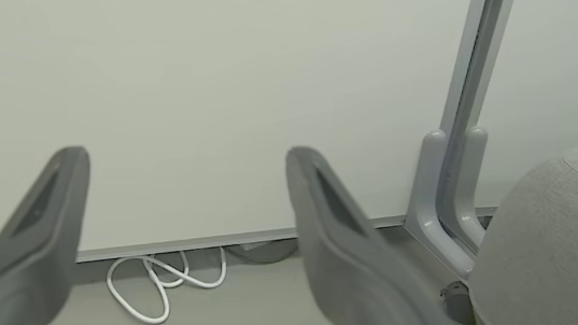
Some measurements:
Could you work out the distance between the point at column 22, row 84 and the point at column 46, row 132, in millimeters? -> ~74 mm
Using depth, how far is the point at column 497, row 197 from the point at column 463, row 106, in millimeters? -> ~232 mm
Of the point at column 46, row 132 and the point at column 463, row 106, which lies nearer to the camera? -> the point at column 46, row 132
